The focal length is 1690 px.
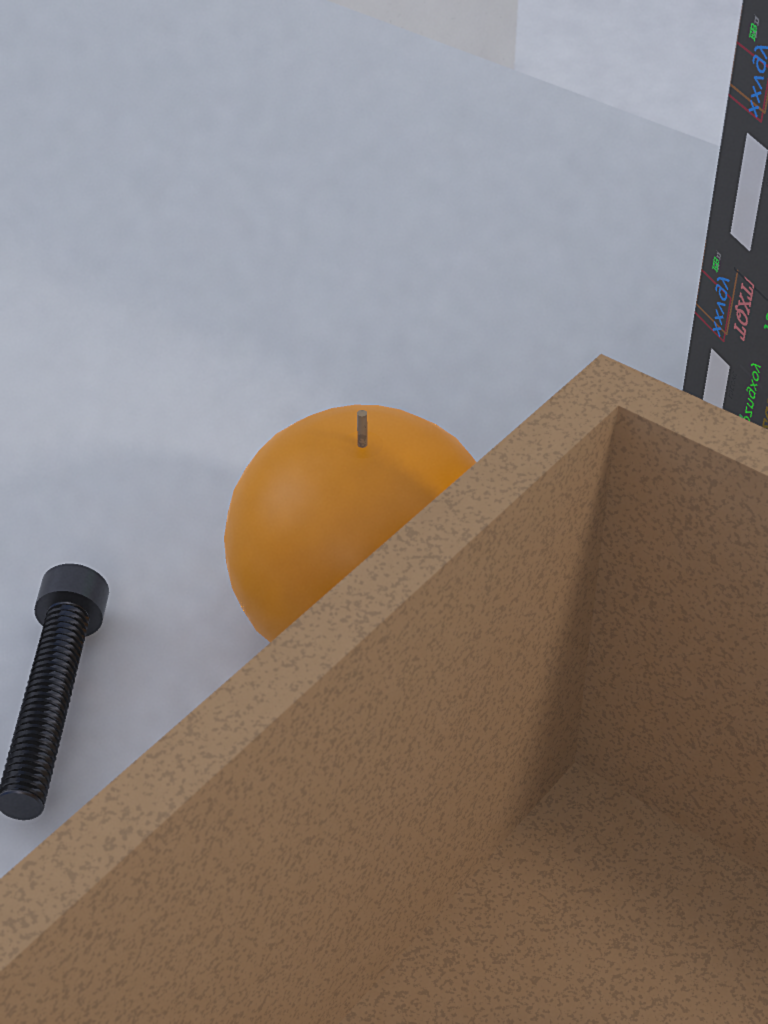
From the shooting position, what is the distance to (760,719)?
375mm

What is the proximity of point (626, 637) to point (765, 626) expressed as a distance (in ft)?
0.132

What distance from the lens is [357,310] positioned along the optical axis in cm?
57.5

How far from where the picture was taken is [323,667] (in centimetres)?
29.7

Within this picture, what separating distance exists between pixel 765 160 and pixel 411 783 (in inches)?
7.33

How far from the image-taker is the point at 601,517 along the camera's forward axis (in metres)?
0.370

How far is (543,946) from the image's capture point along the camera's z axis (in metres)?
0.390

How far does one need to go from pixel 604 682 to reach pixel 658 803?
37 mm

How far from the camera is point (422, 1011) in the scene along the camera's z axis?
0.378 metres

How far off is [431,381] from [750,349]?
12.3cm

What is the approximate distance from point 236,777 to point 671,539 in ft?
0.397

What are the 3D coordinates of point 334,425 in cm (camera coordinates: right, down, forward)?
(-1.3, -2.2, 42.9)

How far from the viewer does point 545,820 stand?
416 mm

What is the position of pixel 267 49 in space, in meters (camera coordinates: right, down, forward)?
(-0.049, -0.194, 0.709)

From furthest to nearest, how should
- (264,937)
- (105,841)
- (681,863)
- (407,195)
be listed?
(407,195)
(681,863)
(264,937)
(105,841)

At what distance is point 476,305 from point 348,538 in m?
0.189

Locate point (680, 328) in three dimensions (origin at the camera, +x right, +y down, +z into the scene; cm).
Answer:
(9.9, -6.2, 56.7)

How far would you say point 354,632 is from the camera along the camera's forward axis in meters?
0.303

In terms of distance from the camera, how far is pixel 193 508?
0.503 meters

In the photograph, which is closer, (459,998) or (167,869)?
(167,869)

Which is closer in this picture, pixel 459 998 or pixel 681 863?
pixel 459 998

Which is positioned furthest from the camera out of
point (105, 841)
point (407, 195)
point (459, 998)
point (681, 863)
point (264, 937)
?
point (407, 195)

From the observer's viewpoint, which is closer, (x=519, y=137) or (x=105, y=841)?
(x=105, y=841)
